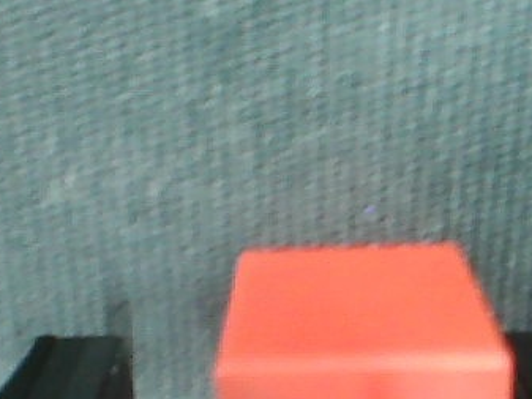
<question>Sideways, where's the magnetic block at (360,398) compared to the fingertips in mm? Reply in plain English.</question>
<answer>Approximately 6 millimeters to the right.</answer>
